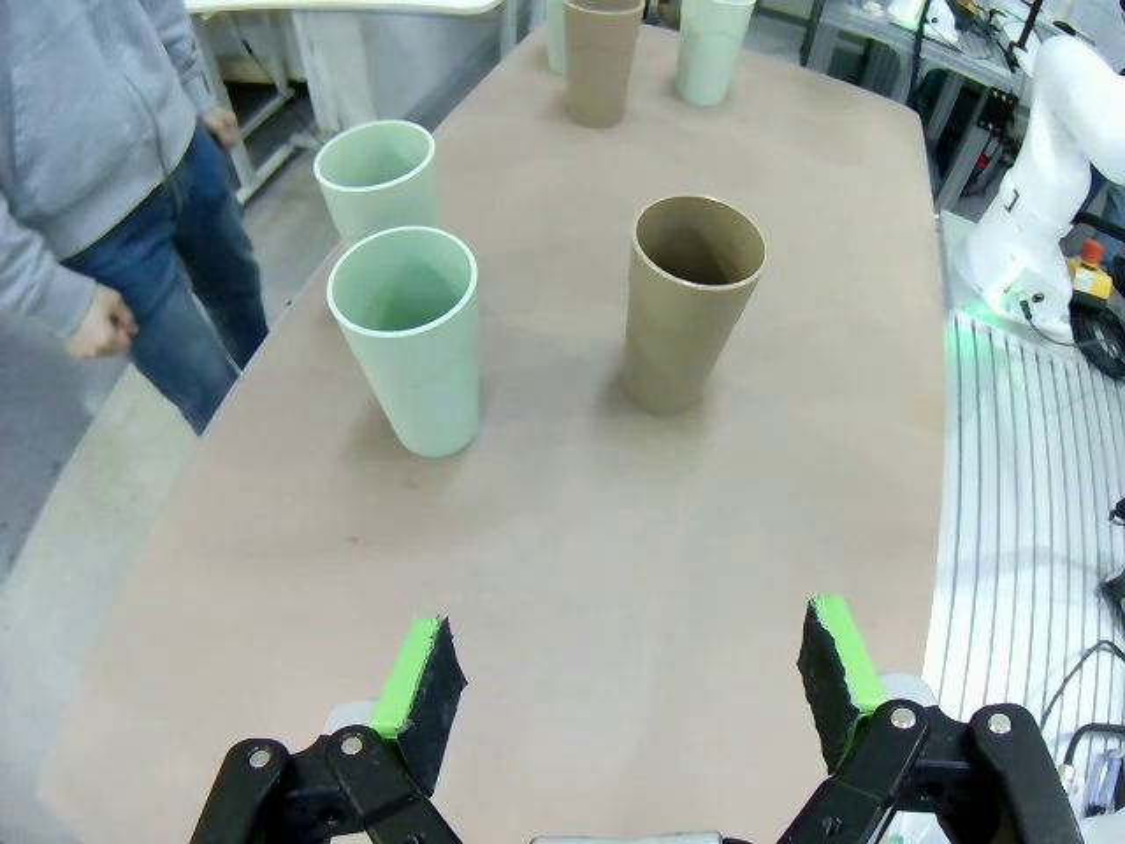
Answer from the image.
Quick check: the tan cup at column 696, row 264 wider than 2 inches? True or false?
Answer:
true
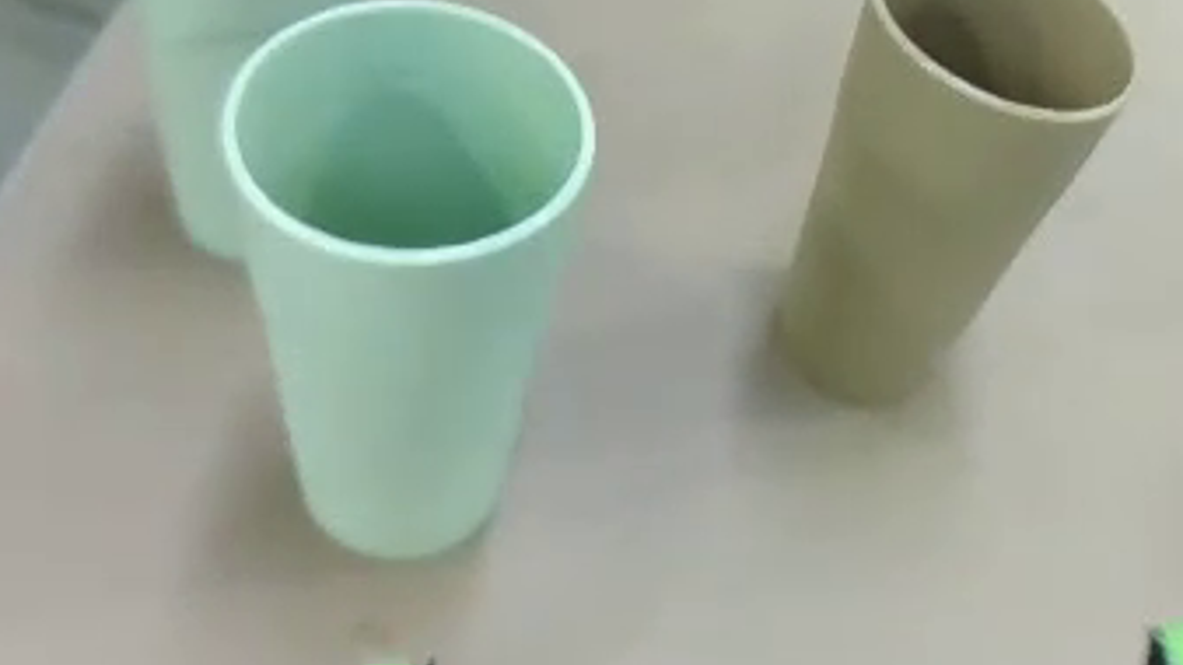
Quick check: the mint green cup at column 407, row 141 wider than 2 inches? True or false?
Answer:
true
